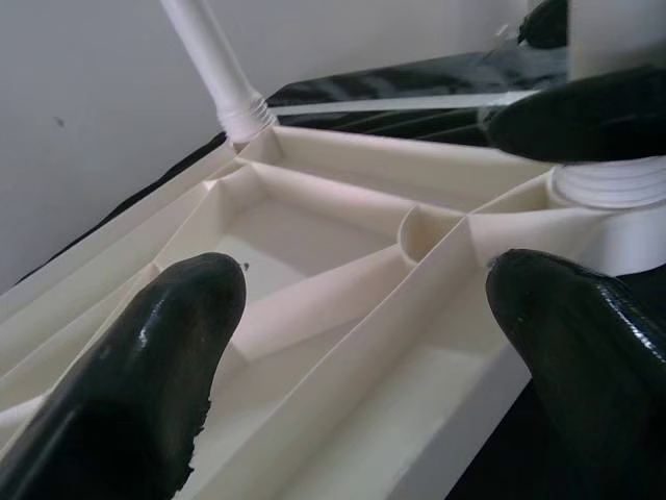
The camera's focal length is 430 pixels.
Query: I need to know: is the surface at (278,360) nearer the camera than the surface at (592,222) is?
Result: no
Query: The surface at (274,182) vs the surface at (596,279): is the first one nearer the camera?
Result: no
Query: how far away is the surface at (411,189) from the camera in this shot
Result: 27.8 cm
